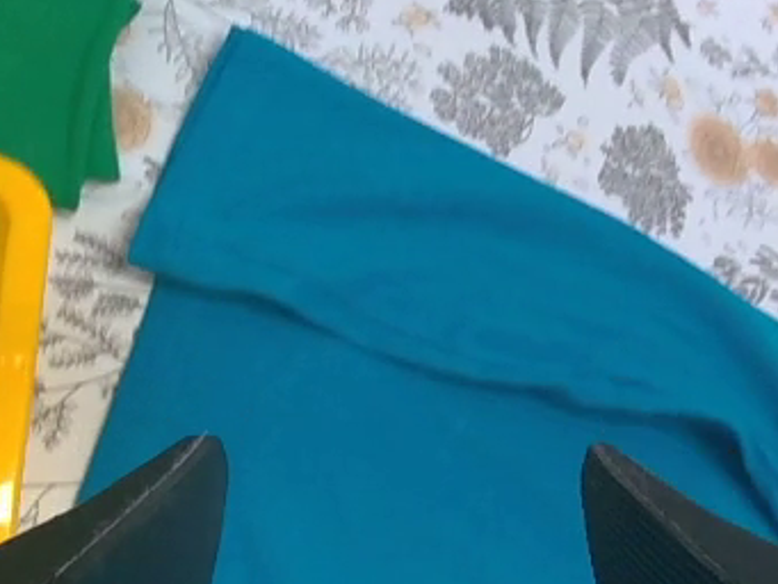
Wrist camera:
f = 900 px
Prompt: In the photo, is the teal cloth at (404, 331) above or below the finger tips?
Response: above

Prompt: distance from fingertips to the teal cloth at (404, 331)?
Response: roughly 22.5 cm

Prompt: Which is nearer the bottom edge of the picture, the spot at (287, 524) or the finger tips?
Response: the spot at (287, 524)

